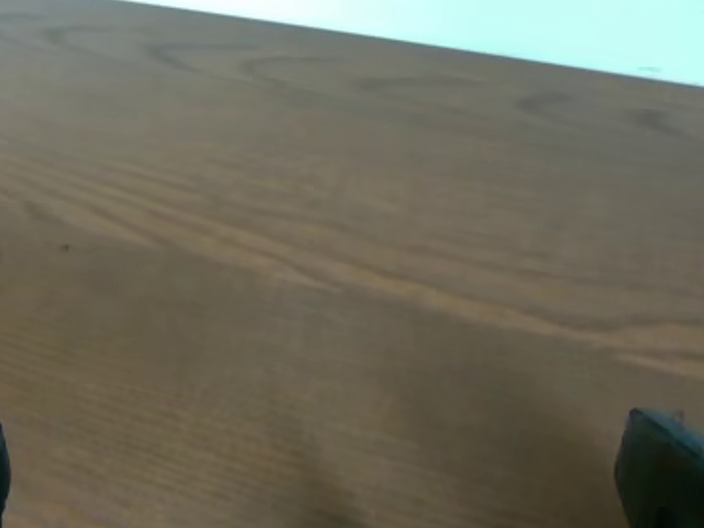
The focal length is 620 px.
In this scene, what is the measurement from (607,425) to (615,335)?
5.8 cm

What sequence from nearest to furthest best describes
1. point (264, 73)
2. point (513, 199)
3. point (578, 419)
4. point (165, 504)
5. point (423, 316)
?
1. point (165, 504)
2. point (578, 419)
3. point (423, 316)
4. point (513, 199)
5. point (264, 73)

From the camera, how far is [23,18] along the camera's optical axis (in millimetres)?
586

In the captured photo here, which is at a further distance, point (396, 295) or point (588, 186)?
point (588, 186)

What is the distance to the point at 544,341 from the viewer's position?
322mm

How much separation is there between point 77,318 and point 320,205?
0.16 m

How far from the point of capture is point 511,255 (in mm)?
370

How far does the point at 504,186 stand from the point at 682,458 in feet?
1.16

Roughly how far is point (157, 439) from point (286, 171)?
0.694 feet

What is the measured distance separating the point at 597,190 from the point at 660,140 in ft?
0.33

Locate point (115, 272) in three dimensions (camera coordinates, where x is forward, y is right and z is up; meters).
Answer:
(0.334, -0.130, -0.005)

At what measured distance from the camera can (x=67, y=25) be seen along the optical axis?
1.903ft

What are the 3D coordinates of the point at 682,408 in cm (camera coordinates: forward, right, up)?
(29.7, 15.1, -6.6)

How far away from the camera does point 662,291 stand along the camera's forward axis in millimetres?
356

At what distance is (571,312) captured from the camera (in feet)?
1.11

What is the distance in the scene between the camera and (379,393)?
0.950ft

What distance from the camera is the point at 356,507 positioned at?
248 millimetres

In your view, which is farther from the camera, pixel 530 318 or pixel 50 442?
pixel 530 318

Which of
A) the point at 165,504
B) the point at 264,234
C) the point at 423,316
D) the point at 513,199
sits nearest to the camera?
the point at 165,504

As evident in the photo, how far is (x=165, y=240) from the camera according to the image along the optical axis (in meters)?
0.36

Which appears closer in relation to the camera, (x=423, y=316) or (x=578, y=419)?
(x=578, y=419)

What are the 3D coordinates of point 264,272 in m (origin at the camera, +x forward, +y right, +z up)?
(0.343, -0.049, -0.005)

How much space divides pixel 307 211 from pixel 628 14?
353mm
